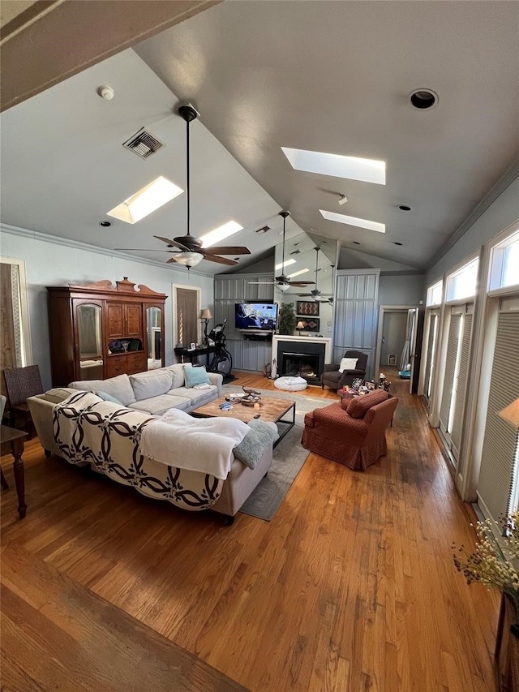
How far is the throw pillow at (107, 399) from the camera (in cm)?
328.5
